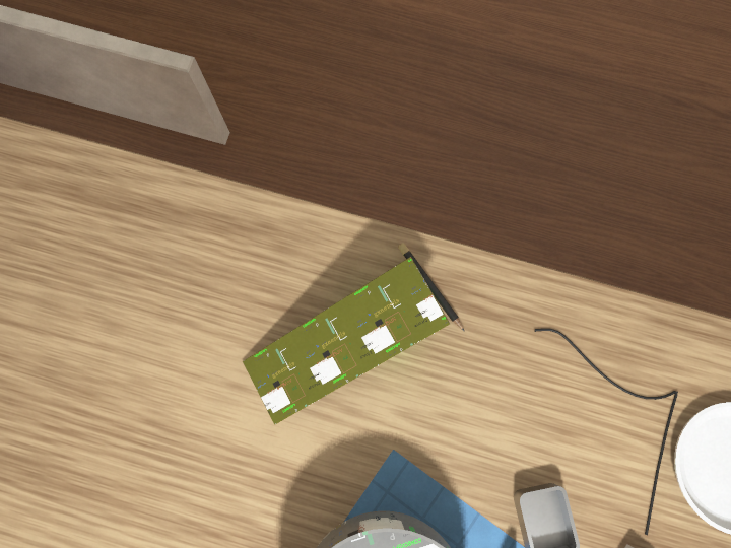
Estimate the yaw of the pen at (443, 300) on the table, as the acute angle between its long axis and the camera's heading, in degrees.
39
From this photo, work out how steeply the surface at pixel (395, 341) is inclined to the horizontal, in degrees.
22
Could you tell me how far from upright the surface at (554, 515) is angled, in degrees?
90
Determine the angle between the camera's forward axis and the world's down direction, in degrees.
12
